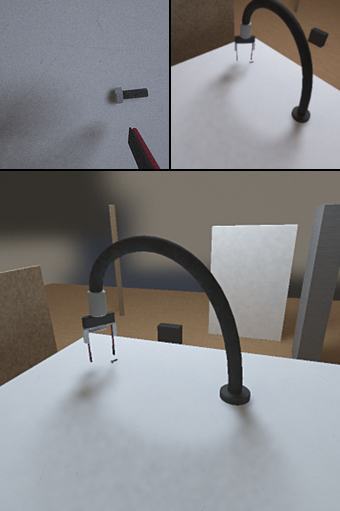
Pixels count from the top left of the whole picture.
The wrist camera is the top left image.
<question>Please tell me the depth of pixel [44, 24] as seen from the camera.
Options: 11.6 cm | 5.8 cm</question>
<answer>11.6 cm</answer>
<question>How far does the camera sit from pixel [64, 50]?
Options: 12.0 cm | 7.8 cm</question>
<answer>12.0 cm</answer>
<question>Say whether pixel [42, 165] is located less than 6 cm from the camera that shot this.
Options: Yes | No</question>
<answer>No</answer>
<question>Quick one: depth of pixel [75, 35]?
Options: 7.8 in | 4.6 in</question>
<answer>4.6 in</answer>
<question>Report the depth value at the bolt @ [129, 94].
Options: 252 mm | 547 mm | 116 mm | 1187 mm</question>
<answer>116 mm</answer>
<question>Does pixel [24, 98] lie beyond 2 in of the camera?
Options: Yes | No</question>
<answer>Yes</answer>
